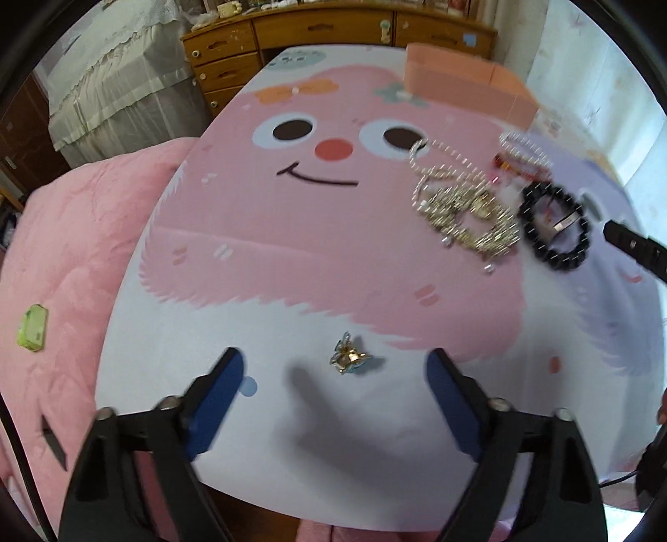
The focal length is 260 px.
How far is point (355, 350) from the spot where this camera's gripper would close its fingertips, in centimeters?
1.9

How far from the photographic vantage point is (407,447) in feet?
0.403

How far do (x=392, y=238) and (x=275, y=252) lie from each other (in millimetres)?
82

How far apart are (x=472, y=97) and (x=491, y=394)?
1.043ft

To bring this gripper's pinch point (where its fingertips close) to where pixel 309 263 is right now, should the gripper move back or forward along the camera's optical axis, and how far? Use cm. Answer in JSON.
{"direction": "forward", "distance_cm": 4.0}

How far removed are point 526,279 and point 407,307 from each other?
10.1 cm

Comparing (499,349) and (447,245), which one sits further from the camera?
(447,245)

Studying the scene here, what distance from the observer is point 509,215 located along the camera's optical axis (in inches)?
6.56

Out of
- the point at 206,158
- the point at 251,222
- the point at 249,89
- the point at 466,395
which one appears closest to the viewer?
the point at 466,395

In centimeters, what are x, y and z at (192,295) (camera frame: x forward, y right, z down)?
(16.8, -10.2, 0.9)

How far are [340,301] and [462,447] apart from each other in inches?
4.33

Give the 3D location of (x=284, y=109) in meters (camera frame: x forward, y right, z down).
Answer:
(0.248, -0.056, -0.204)

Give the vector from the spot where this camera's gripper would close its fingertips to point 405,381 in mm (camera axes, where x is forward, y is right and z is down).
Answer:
(7, 43, 23)

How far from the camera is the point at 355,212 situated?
0.597 feet

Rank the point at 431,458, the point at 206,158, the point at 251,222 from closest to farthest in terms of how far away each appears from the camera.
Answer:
the point at 431,458 < the point at 251,222 < the point at 206,158

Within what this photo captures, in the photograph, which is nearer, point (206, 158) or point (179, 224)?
point (179, 224)

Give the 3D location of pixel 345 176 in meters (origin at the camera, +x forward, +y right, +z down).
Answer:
(0.197, 0.011, -0.087)

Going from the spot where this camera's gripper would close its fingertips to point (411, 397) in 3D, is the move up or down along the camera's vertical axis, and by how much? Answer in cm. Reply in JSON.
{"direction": "down", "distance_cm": 3.2}

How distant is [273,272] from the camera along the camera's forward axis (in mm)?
169

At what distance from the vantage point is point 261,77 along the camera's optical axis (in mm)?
300

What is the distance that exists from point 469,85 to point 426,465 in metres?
0.369

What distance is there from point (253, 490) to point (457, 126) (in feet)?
1.222

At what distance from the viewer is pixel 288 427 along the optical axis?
0.133 meters

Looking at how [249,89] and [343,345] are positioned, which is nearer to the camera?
[343,345]

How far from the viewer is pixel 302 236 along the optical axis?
7.01 inches

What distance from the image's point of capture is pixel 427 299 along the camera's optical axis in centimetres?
15.5

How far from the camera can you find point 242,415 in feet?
0.447
